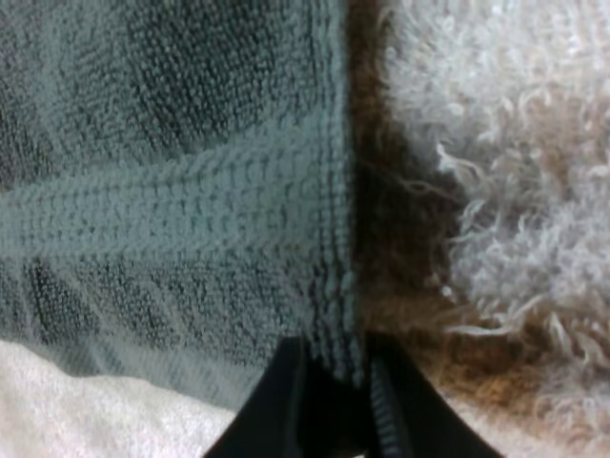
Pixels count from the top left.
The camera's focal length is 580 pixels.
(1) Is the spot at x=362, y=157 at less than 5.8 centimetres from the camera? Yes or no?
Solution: no
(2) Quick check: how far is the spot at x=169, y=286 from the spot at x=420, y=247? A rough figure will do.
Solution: 7 centimetres
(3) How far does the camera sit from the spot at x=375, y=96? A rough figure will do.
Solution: 11 centimetres
